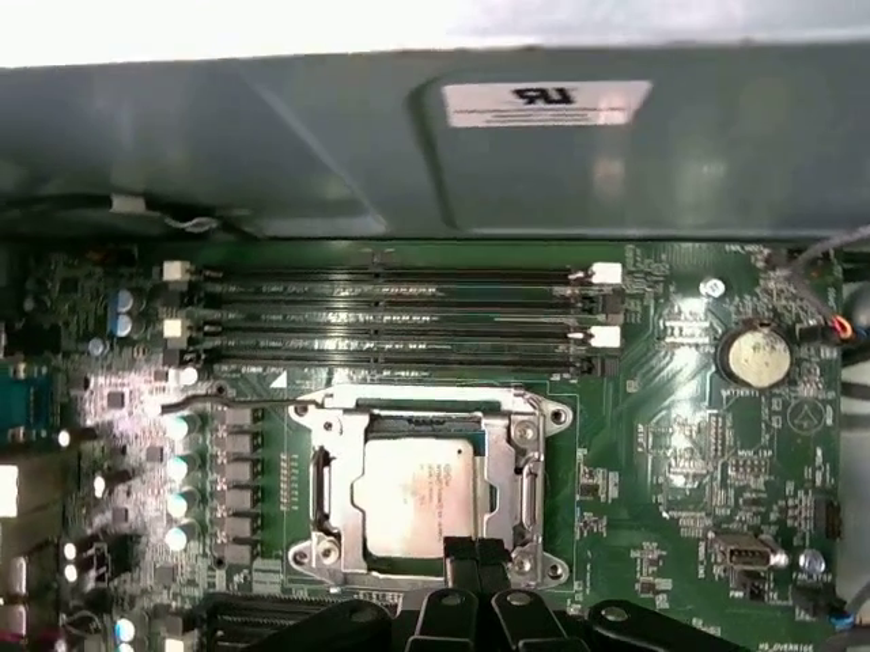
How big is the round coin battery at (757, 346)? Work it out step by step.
Physical size ≈ 2.2 cm
Edge pixels: (743, 386), (765, 324)
Size in pixels = √((765 - 743)² + (386 - 324)²) = 66 px
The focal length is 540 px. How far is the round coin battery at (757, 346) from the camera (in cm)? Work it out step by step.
Depth = focal length × physical size / size in pixels = 540 × 2.2 / 66 = 18.0 cm
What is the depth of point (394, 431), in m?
0.19
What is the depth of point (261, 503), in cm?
20.2
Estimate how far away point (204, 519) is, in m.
0.20
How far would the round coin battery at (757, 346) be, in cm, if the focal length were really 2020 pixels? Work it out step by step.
Depth = focal length × physical size / size in pixels = 2020 × 2.2 / 66 = 67.3 cm
